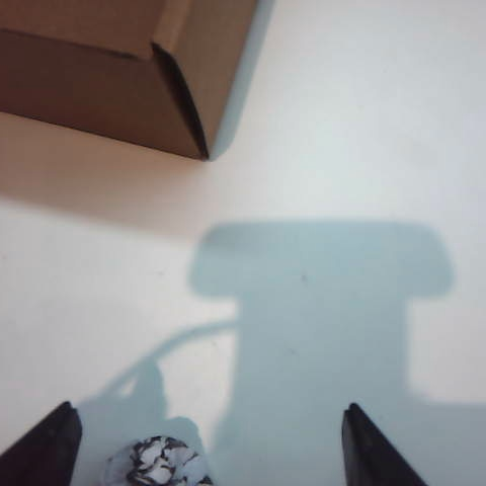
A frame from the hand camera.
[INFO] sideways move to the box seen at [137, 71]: Left by 20 millimetres
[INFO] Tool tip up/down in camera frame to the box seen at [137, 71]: Up
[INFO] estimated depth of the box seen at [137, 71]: 106 millimetres
